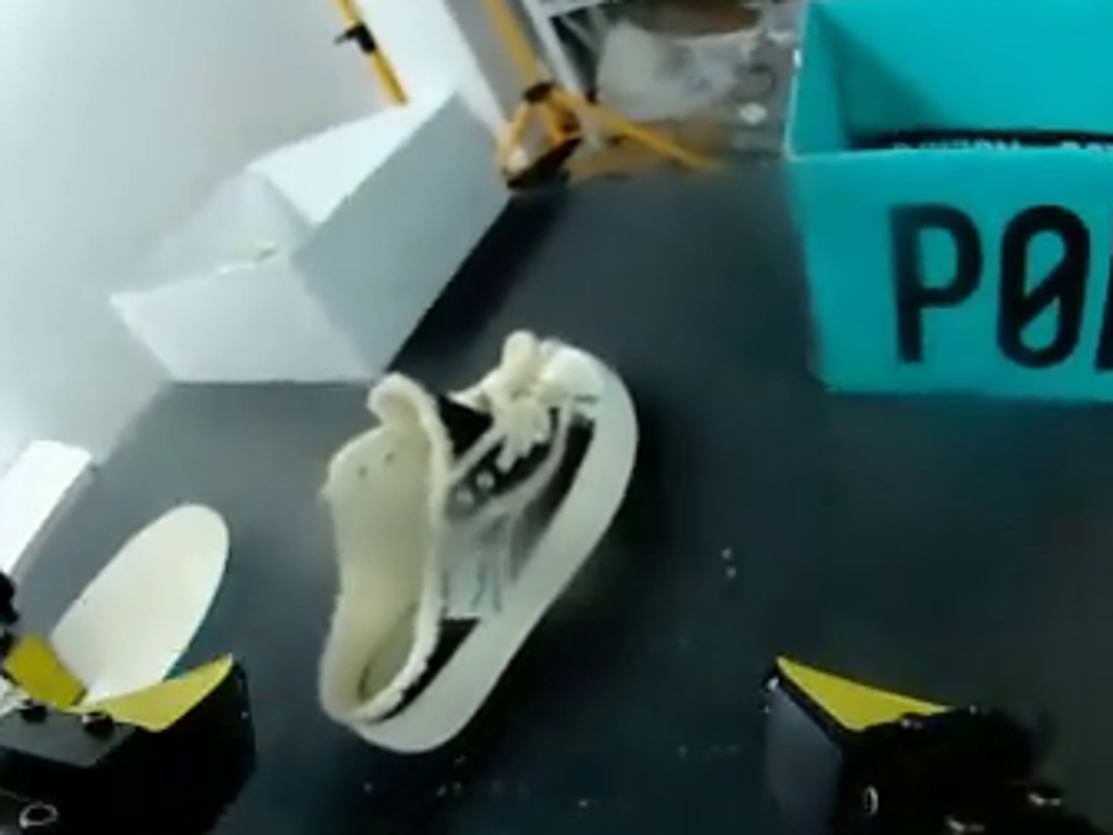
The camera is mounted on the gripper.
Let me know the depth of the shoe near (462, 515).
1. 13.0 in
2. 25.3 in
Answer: 1.
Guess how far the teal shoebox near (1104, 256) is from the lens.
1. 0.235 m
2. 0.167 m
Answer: 1.
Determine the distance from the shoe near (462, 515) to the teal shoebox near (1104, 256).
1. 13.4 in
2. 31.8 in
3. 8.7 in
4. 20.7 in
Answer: 1.
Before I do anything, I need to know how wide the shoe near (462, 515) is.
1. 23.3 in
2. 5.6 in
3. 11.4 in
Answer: 2.
